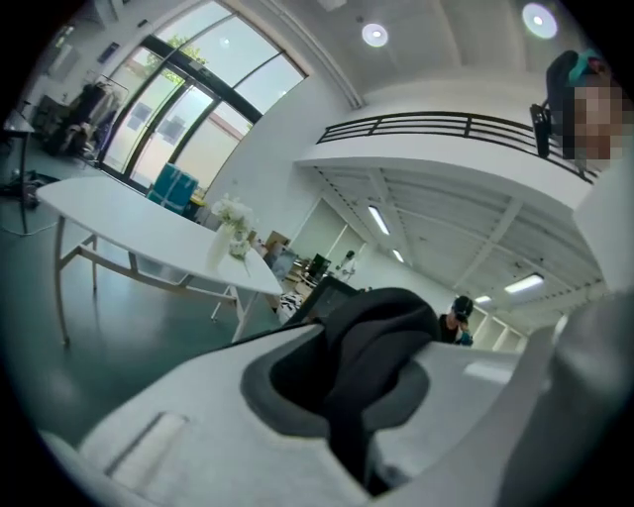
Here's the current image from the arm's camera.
Could you estimate how far point (369, 130) is from the camera?

2.29 m

How far back from the lens is point (387, 141)?

1.65 m

please estimate depth for point (362, 147)

1.92 m

